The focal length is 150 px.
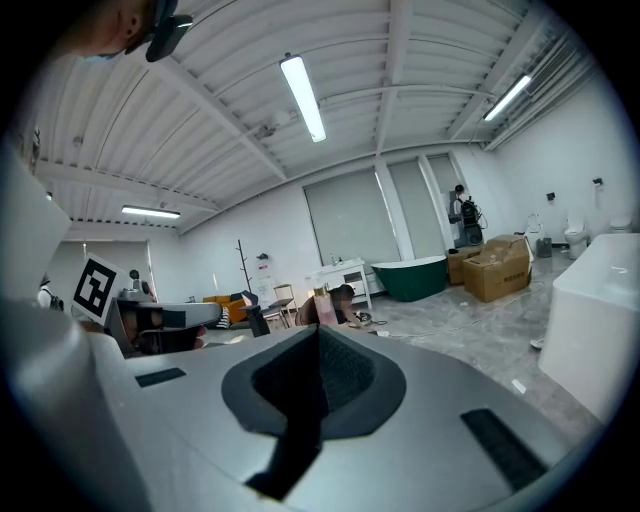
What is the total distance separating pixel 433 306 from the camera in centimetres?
172.2

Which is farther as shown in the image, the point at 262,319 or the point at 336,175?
the point at 336,175

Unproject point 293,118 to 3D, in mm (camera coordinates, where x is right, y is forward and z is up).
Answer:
(-351, 1673, 1851)

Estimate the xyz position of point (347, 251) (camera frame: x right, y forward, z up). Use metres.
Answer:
(0.574, 3.024, 0.024)

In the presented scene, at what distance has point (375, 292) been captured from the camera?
2789 millimetres

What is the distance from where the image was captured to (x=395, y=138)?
243.5cm

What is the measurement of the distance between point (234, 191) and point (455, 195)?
16.012 feet

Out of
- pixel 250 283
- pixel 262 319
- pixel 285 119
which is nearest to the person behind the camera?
pixel 262 319

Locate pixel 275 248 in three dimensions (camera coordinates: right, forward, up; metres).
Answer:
(-0.934, 3.184, 0.090)

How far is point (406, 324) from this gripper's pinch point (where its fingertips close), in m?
1.985

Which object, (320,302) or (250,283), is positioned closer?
(320,302)

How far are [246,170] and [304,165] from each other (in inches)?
45.58

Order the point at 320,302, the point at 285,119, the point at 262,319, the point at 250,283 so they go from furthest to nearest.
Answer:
1. the point at 250,283
2. the point at 285,119
3. the point at 262,319
4. the point at 320,302

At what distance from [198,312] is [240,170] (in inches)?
121.79

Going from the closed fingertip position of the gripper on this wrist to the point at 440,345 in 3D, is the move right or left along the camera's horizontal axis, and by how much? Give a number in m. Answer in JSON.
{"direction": "right", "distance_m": 1.107}

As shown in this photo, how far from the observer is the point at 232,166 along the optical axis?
2.254 metres

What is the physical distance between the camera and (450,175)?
2.491m

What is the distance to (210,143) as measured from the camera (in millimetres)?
1569

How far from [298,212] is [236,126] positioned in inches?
76.90

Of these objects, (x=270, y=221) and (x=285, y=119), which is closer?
(x=285, y=119)

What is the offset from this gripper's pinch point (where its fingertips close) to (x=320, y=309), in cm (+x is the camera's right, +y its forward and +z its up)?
(1.1, 31.2, -11.0)

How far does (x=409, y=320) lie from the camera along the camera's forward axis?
5.366ft

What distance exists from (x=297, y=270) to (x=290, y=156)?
2.235 meters

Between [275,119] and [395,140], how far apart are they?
2418 mm

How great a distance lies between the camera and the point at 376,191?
2.917 m

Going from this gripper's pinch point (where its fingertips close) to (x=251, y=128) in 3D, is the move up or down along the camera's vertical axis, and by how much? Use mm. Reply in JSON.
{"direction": "up", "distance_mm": 1735}

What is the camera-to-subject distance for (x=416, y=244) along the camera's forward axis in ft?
8.902
